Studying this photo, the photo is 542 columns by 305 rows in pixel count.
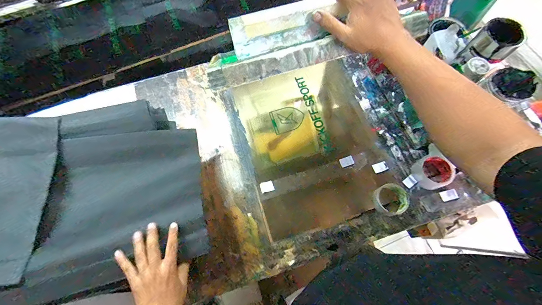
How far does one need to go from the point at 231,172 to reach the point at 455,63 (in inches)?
26.98

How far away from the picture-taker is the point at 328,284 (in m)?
0.597

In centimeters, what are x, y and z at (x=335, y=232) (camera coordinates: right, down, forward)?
(17.9, 21.9, 65.6)

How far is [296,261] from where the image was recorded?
0.639 metres

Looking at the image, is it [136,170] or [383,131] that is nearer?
[136,170]

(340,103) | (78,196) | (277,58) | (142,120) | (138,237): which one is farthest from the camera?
(340,103)

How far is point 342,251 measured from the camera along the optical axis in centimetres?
62.7

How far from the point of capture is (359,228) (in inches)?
26.29

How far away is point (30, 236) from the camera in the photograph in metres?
0.501

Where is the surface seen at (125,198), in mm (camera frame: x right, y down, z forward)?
(-382, 121, 622)

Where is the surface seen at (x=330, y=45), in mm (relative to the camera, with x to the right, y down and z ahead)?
(103, -184, 409)

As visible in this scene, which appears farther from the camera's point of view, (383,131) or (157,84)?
(157,84)

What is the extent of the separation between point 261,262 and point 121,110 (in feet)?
1.812

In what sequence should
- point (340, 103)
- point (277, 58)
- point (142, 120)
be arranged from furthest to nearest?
point (340, 103) → point (142, 120) → point (277, 58)

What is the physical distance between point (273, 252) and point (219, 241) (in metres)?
0.154

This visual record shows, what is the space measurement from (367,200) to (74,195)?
0.760 m

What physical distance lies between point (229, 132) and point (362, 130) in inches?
17.07

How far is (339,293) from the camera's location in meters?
0.576

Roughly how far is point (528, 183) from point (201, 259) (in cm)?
66.7

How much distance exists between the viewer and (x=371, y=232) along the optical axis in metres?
0.662

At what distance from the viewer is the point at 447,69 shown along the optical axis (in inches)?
13.86

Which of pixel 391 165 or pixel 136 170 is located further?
pixel 391 165

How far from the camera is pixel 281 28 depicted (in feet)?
1.266
